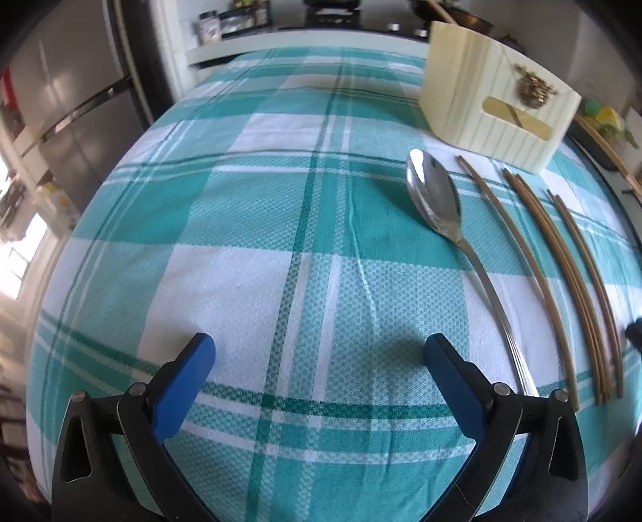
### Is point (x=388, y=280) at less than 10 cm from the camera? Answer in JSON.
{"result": false}

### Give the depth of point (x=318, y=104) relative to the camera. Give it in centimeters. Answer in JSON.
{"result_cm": 24.2}

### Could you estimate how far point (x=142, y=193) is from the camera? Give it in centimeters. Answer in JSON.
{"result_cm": 17.1}

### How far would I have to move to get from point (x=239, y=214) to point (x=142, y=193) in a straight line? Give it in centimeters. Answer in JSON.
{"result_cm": 11.0}

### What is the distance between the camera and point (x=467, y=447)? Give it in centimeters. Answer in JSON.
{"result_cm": 8.0}

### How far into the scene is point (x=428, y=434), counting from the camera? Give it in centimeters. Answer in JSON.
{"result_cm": 8.7}

